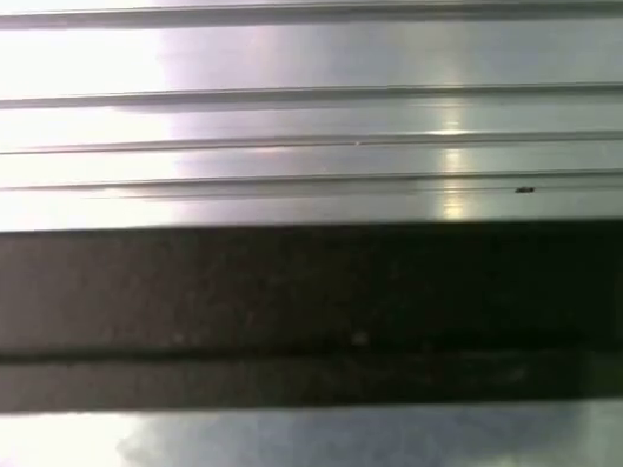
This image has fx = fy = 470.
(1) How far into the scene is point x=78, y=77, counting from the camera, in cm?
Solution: 20.7 centimetres
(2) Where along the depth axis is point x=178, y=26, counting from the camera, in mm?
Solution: 210 millimetres
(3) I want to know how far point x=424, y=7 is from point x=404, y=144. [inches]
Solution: 2.5 inches
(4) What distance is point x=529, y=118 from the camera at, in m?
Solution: 0.220 metres
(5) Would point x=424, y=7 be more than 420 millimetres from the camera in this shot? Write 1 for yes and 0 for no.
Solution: 0
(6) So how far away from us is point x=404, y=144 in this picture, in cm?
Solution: 21.8 centimetres
